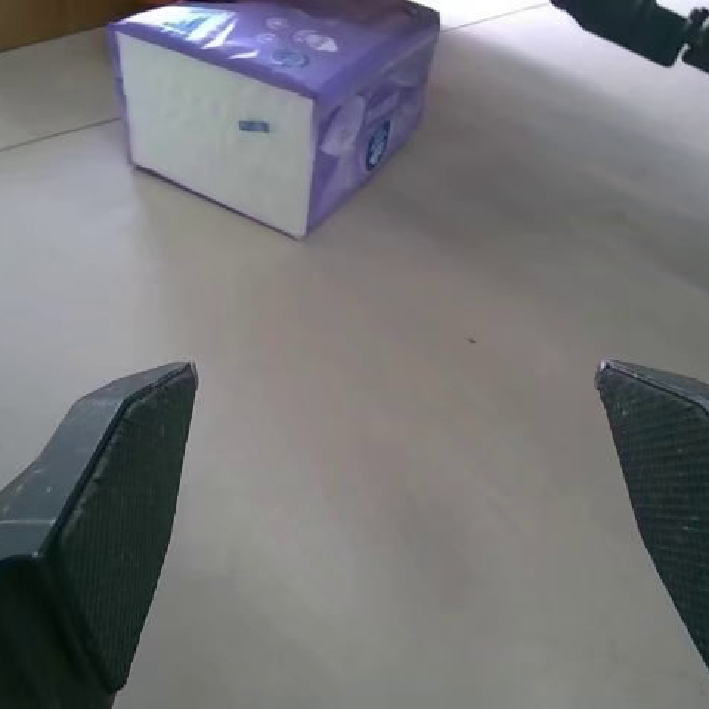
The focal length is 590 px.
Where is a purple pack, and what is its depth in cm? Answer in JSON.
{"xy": [265, 107], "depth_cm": 20.7}
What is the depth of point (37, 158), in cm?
24.5
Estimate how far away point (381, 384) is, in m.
0.180
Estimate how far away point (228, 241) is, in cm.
22.2
